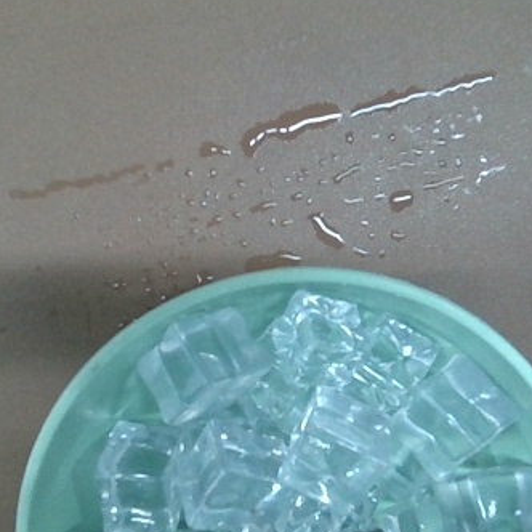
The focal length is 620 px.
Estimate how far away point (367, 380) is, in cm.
15.9
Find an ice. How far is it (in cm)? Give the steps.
Pixel: (207, 359)
Opposite edges: (150, 390), (249, 338)
Size in pixels = sqrt((249 - 150)^2 + (390 - 338)^2) = 112 px
Actual size: about 2.7 cm
Distance = focal length * actual size / size in pixels = 620 * 2.7 / 112 = 14.9 cm
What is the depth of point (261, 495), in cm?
15.7
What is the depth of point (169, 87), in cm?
17.5
